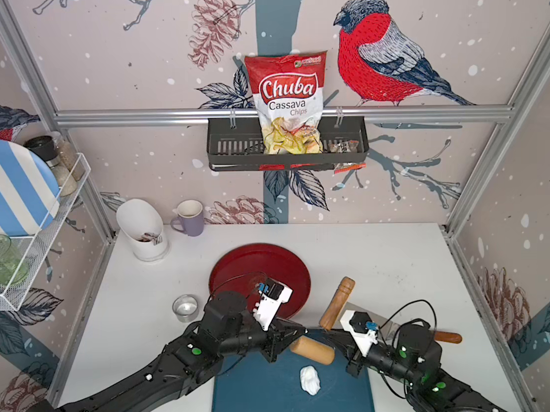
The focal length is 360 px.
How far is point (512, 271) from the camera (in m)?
0.987
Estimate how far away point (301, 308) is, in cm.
101.3
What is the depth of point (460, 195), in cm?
118.0
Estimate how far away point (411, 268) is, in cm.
113.6
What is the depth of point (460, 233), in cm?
125.6
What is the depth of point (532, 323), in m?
0.922
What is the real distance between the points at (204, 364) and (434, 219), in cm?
102.3
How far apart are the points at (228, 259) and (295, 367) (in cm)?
41.2
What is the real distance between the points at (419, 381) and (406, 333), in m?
0.082
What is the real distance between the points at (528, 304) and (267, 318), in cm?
73.0
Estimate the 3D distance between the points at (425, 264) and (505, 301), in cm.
23.5
